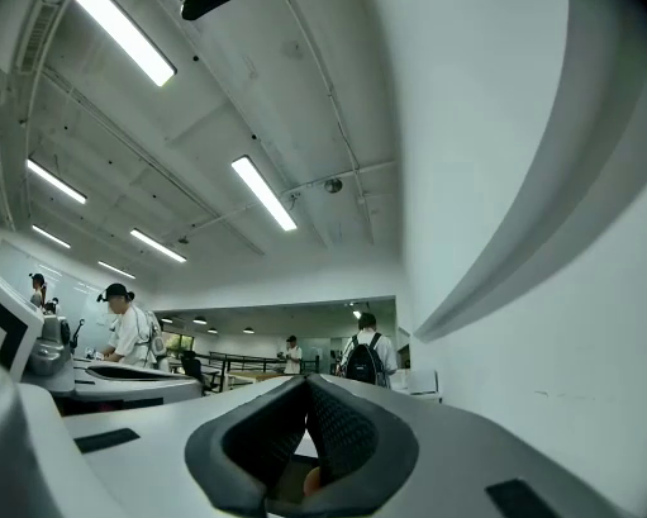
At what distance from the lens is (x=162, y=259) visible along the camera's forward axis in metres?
4.609

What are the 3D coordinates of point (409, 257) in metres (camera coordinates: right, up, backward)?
(1.036, 0.029, -2.221)

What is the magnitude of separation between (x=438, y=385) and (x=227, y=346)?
5128 mm

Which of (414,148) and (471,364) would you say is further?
(414,148)

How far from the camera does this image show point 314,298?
3261mm

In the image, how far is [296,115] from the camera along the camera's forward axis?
1.715 meters

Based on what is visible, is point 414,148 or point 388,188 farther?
point 388,188

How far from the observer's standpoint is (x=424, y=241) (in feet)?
4.571

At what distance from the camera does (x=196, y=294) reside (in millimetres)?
4261

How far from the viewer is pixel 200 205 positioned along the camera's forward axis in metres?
2.762

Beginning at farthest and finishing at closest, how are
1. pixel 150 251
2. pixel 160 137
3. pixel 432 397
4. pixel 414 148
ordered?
pixel 150 251 → pixel 160 137 → pixel 432 397 → pixel 414 148

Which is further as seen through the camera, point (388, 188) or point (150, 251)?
point (150, 251)

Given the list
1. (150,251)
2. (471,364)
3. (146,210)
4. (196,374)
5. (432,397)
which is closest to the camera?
(471,364)

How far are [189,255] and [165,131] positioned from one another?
11.529 ft

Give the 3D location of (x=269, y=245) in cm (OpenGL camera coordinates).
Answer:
(-112.4, 30.2, -387.5)

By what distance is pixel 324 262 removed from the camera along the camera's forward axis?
11.526ft

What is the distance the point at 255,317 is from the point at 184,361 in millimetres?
2472

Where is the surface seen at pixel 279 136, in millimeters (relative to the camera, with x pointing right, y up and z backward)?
(-460, 1351, -1900)

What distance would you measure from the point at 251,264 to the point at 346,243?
2.132 m

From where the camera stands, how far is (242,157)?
161.5cm

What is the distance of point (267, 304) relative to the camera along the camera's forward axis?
3.497m

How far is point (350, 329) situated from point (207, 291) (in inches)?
145.37

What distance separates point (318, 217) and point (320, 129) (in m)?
1.260
